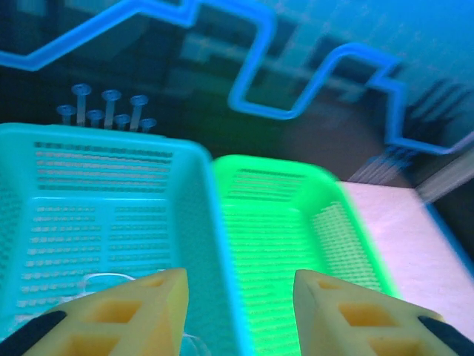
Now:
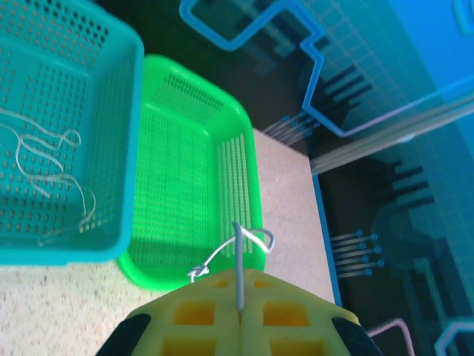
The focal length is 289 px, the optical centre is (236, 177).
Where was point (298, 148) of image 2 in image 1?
[396, 184]
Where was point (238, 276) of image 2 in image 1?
on the gripper
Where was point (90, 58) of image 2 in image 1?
[162, 184]
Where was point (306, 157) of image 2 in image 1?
[410, 189]
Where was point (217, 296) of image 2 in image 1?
on the gripper
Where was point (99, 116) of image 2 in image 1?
[185, 241]
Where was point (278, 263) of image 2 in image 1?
hidden
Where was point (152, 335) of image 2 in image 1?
on the gripper
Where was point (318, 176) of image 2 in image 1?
[433, 204]
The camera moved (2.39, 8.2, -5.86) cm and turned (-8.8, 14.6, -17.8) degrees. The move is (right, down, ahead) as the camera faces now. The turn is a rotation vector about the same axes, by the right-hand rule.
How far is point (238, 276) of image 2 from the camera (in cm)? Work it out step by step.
Match in image 1: it moves with the camera, so can't triangulate
Depth ≈ 8.0 cm
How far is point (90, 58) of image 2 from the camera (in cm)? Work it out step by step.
Match in image 1: (162, 184)
Lens distortion: small
Without the rotation = (162, 184) rotated by (8.8, -14.6, 17.8) degrees = (84, 100)
Disparity in y = 100 - 58 = 42 px
Pixels from centre = 100 - 177 = -77 px
Depth = (focal length · move down - pixels from centre · move ahead) / disparity = (289 · 8.2 - (-77) · (-5.86)) / 42 = (2369.8 - 451.22) / 42 = 1918.58 / 42 = 45.7 cm
